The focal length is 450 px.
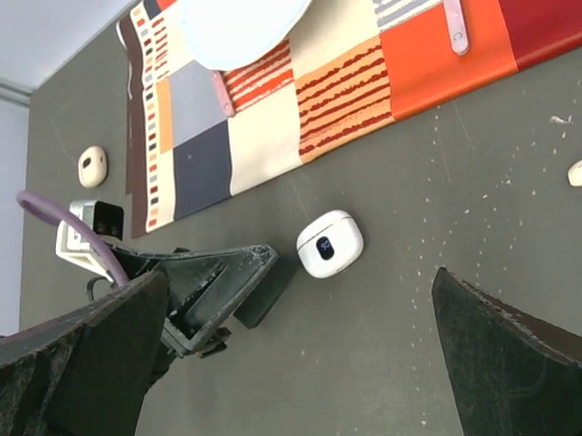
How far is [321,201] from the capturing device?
385mm

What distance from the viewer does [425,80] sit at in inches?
13.21

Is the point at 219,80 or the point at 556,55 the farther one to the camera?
the point at 219,80

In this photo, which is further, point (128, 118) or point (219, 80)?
point (128, 118)

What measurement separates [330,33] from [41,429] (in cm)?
39.2

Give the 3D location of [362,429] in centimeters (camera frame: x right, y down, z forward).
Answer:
(5.3, 15.8, 32.8)

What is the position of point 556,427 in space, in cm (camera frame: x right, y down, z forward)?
(4.6, 3.7, 7.5)

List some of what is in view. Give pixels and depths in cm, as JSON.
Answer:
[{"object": "case", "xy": [330, 243], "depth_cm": 34.5}]

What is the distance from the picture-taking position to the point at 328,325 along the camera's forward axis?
361mm

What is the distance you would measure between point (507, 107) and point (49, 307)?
25.47 inches

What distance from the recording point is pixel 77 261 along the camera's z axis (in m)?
0.337

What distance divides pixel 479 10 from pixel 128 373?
33.1cm

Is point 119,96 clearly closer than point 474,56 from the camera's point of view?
No

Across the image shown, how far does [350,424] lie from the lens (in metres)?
0.335

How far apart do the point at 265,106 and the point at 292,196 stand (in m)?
0.101

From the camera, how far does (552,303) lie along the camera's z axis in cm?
26.4

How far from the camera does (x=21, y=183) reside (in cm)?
82.6

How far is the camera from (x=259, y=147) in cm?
44.0
